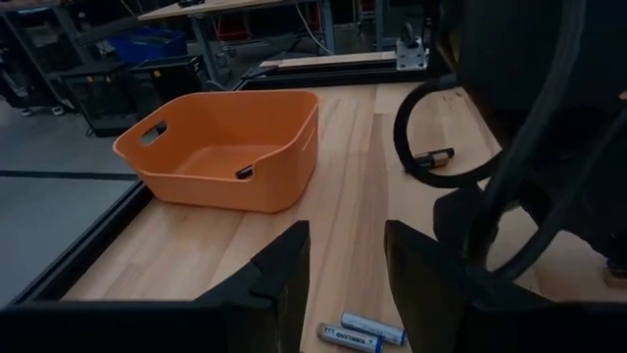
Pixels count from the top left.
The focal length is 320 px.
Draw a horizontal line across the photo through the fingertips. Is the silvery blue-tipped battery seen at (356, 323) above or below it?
below
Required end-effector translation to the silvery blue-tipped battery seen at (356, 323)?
1.7 centimeters right, 10.9 centimeters down, 7.2 centimeters forward
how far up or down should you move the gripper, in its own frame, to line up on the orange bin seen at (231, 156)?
6.0 centimeters down
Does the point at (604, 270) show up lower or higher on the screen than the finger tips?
lower
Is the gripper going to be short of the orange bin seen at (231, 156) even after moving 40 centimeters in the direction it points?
no
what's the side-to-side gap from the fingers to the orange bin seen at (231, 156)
12.4 centimeters left
